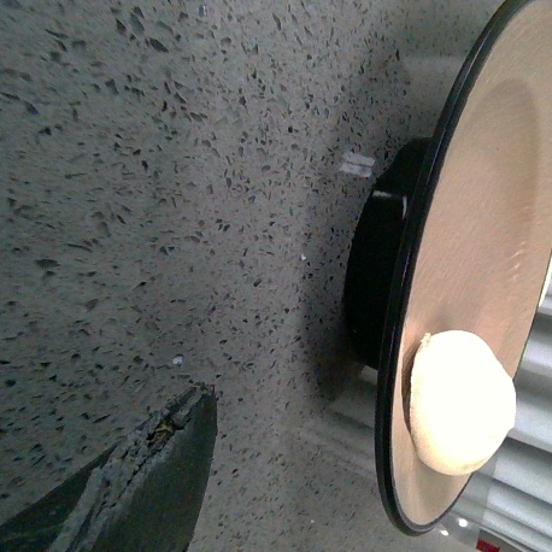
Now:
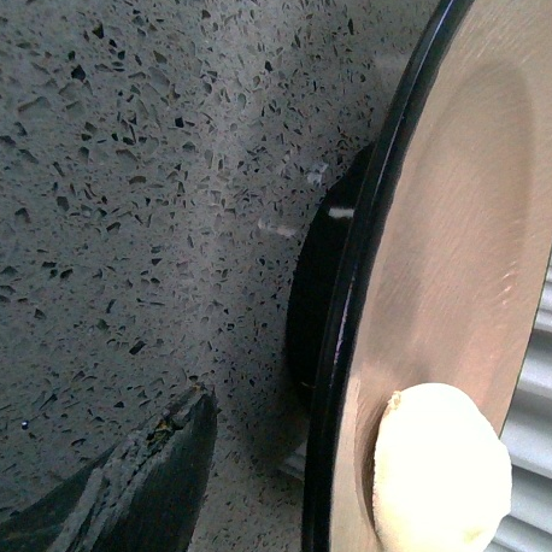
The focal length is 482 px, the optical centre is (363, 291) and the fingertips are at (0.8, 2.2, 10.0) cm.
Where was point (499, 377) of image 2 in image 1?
[509, 341]
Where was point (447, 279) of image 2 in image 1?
[467, 252]
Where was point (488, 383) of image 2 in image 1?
[500, 345]
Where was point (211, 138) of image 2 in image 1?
[307, 139]
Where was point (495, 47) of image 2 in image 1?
[509, 69]
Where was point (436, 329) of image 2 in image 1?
[458, 293]
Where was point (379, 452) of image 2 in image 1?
[414, 377]
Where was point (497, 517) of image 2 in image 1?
[503, 429]
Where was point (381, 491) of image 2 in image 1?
[416, 404]
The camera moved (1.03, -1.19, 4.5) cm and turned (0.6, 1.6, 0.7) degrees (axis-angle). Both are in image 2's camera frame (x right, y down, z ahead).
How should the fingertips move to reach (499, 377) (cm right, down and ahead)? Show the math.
Same point in image 1: (509, 341)
Lens distortion: small
Without the rotation = (509, 341) rotated by (-0.6, -1.6, -0.7) degrees = (495, 344)
Shift in y = 344 - 377 = -33 px
Pixels from centre = 344 - 291 = 53 px
Depth = (focal length * move down - pixels from centre * move ahead) / shift = (482 * (-1.19) - 53 * 4.5) / (-33) = (-573.58 - 238.5) / (-33) = -812.08 / (-33) = 24.6 cm
Right of the camera = (x - centre x) * depth / focal length = (499 - 363) * 24.6 / 482 = 6.9 cm
Down from the camera = (y - centre y) * depth / focal length = (377 - 291) * 24.6 / 482 = 4.4 cm
From the fingertips = (right, down, depth) - fingertips = (6.9, 4.4, 24.6) - (0.8, 2.2, 10.0) = (6.1, 2.2, 14.6) cm
If I closed now, would that point be between the fingertips? no
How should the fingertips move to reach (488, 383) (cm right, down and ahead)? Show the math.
Same point in image 1: (500, 345)
Lens distortion: small
Without the rotation = (500, 345) rotated by (-0.6, -1.6, -0.7) degrees = (486, 348)
Shift in y = 348 - 383 = -35 px
Pixels from centre = 348 - 291 = 57 px
Depth = (focal length * move down - pixels from centre * move ahead) / shift = (482 * (-1.19) - 57 * 4.5) / (-35) = (-573.58 - 256.5) / (-35) = -830.08 / (-35) = 23.7 cm
Right of the camera = (x - centre x) * depth / focal length = (488 - 363) * 23.7 / 482 = 6.1 cm
Down from the camera = (y - centre y) * depth / focal length = (383 - 291) * 23.7 / 482 = 4.5 cm
From the fingertips = (right, down, depth) - fingertips = (6.1, 4.5, 23.7) - (0.8, 2.2, 10.0) = (5.3, 2.3, 13.7) cm
If I closed now, would that point be between the fingertips? no
